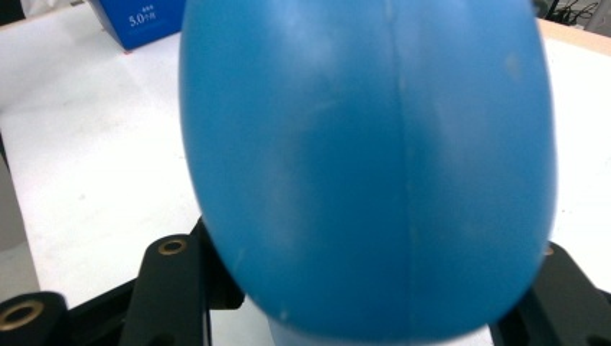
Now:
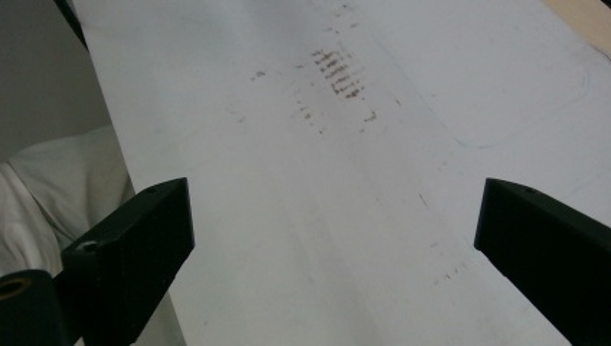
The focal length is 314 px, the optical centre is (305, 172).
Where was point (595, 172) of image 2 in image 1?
out of view
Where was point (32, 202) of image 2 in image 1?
out of view
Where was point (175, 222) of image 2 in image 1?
on the gripper
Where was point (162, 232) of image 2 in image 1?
on the gripper
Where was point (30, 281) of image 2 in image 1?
on the gripper
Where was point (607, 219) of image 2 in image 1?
out of view
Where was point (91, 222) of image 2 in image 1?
out of view
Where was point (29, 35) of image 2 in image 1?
out of view
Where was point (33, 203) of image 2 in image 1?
out of view
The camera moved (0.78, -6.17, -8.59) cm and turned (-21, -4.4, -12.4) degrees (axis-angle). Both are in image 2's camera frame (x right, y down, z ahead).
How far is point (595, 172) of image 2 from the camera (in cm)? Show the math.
Match in image 1: out of view, so can't triangulate
Depth by eye ≈ 29.5 cm
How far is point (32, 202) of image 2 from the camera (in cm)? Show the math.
Match in image 1: out of view, so can't triangulate
Depth by eye ≈ 40.7 cm
